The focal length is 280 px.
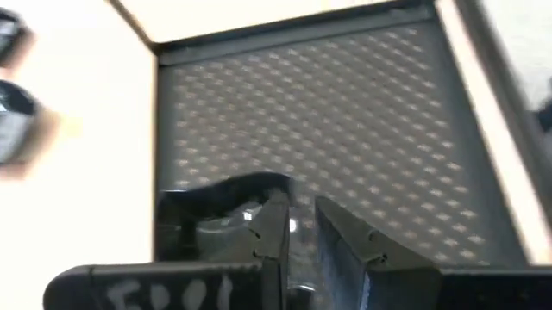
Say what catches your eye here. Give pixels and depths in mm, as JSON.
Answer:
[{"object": "mini plate", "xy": [220, 211], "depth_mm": 196}]

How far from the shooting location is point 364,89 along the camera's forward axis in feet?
0.696

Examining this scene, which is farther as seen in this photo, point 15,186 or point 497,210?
point 15,186

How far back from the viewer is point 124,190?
21.0 cm

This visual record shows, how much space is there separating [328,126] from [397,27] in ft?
0.336

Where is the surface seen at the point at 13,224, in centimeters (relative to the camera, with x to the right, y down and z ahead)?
(-20.3, 5.1, 21.2)

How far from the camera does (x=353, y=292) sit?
0.221 ft

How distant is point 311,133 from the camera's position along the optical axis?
207 millimetres

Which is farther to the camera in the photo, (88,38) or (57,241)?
(88,38)

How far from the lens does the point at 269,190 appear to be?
0.196m

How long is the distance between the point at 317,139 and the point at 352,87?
0.166 feet

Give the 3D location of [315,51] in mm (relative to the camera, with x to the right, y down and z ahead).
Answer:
(30, -86, 226)

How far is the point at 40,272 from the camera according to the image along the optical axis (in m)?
0.199

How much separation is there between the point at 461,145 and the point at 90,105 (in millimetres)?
293

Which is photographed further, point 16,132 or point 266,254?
point 16,132

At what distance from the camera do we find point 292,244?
185mm

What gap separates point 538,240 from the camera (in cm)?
17.0

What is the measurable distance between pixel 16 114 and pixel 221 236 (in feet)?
0.628
